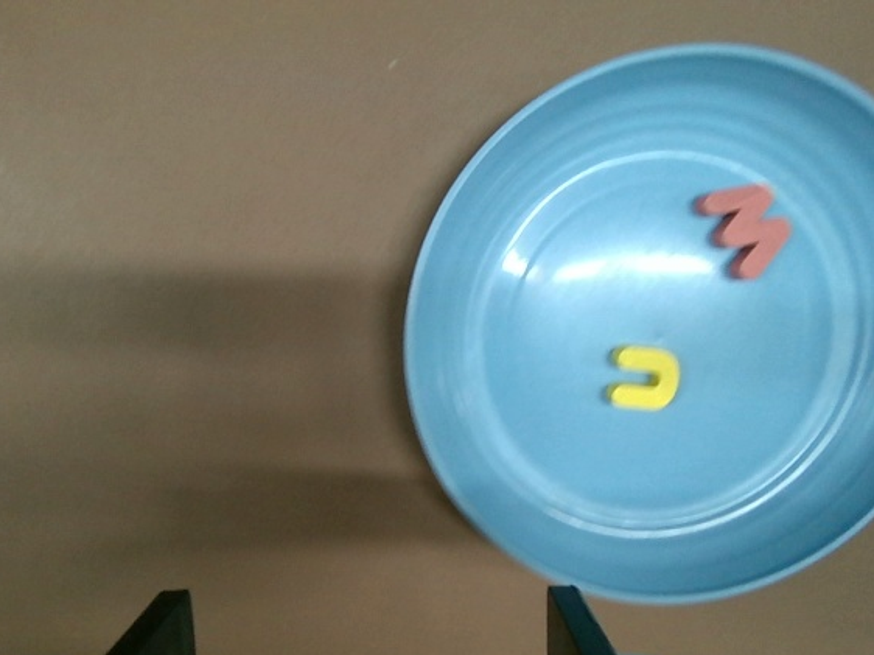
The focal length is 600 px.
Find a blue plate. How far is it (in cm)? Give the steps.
Location: (568, 252)
Edge pixels: (655, 52), (655, 601)
Size in the image = 601 - 52 = 549 px
True size: about 19.4 cm
Distance = focal length * true size / size in the image = 600 * 19.4 / 549 = 21.2 cm
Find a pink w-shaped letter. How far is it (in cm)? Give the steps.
Location: (744, 232)
Edge pixels: (728, 188), (768, 263)
Size in the image = sqrt((768 - 728)^2 + (263 - 188)^2) = 85 px
True size: about 3.2 cm
Distance = focal length * true size / size in the image = 600 * 3.2 / 85 = 22.6 cm
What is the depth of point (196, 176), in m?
0.23
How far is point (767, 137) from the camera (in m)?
0.21
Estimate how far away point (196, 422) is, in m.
0.24
